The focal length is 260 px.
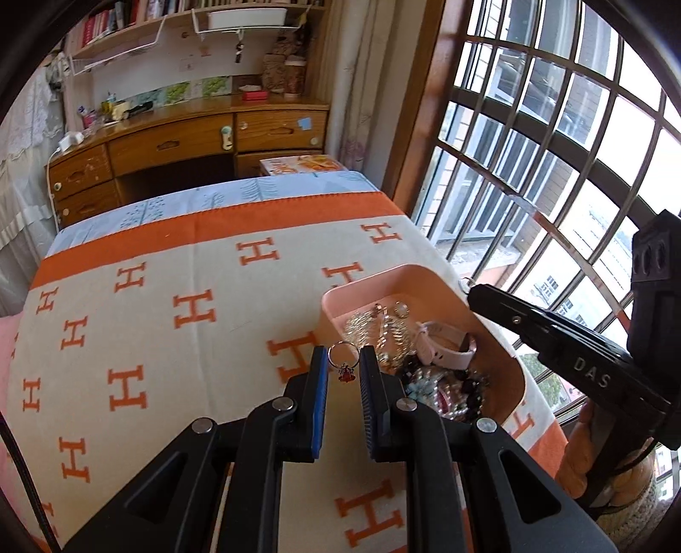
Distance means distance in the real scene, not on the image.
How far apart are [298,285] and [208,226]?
0.559ft

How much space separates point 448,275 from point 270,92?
1.162 meters

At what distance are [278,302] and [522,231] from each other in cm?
184.6

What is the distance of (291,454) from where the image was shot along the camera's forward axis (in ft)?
0.216

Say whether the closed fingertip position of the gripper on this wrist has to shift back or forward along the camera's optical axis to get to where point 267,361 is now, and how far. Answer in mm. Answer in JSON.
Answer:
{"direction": "forward", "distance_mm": 88}

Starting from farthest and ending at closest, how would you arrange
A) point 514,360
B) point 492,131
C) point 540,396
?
point 492,131 > point 540,396 > point 514,360

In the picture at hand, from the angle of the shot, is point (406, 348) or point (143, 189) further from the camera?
point (143, 189)

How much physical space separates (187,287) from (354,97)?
2.888 feet

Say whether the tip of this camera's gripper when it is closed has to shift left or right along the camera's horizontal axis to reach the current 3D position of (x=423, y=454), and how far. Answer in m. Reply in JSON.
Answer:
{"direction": "right", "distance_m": 0.023}

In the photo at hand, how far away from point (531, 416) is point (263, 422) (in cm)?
28.5

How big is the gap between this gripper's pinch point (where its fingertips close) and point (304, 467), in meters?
0.108

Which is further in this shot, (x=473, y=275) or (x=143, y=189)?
(x=143, y=189)

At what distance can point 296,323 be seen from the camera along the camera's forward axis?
24.9 cm

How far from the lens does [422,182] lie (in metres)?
0.819

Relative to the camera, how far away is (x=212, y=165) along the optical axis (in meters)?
0.813

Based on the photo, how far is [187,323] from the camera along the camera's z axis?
0.748ft

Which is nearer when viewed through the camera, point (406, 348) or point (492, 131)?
point (406, 348)

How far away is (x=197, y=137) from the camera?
0.696 metres

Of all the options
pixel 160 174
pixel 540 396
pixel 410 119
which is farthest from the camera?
pixel 160 174

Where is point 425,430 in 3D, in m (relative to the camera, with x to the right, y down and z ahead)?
(0.026, 0.042, 0.066)

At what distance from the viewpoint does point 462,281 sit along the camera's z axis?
32.6cm

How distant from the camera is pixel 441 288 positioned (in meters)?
0.254

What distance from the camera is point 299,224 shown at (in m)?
0.355

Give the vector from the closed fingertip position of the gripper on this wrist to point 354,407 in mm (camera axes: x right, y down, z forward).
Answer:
(13, 64, 71)

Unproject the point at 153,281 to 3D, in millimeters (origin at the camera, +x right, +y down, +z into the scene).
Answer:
(-217, -8, 253)

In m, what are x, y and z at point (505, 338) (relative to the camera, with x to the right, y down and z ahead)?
(0.205, 0.061, 0.271)

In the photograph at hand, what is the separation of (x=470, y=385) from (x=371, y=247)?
0.695 ft
